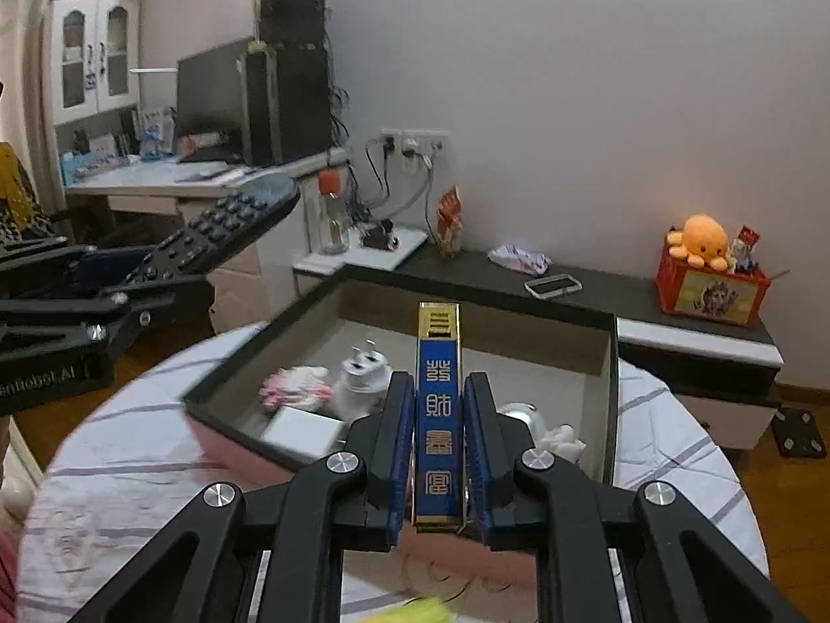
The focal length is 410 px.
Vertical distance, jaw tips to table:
14.4 centimeters
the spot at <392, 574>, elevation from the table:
0.0 centimeters
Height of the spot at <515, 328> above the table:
2.2 centimeters
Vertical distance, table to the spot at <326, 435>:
2.4 centimeters
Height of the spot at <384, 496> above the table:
16.7 centimeters
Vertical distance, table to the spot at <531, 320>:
3.3 centimeters
